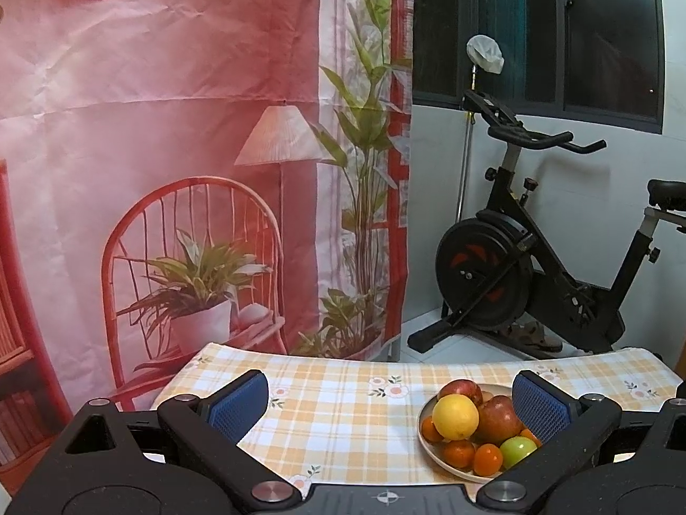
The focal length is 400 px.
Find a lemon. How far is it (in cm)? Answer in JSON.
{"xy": [454, 416], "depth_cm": 44.4}
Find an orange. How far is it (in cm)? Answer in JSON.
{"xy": [489, 456], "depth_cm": 42.3}
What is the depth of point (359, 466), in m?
0.458
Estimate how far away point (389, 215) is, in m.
1.156
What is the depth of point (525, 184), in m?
1.377
